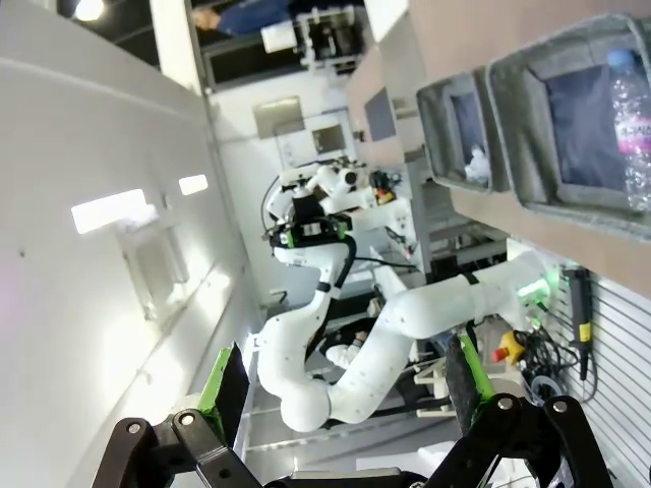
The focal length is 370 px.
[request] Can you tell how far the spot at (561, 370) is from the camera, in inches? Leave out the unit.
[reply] 30.4
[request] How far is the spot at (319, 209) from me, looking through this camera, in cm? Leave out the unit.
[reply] 73.6
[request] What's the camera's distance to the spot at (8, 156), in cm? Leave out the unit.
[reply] 148.9
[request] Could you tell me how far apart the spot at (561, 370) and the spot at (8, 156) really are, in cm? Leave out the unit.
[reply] 260.6
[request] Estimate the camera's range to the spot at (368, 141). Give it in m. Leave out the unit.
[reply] 2.378
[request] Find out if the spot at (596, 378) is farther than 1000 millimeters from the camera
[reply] no
